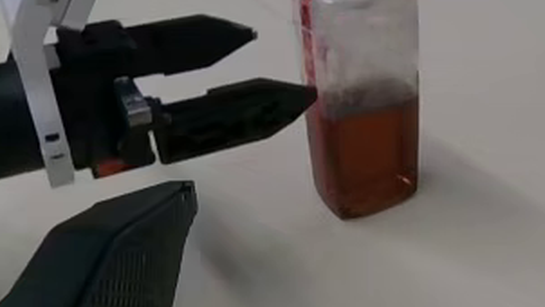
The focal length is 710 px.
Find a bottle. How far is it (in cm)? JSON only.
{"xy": [356, 4], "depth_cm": 31.4}
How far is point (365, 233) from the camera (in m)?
0.375
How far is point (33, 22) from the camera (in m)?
0.260
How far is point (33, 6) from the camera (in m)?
0.256
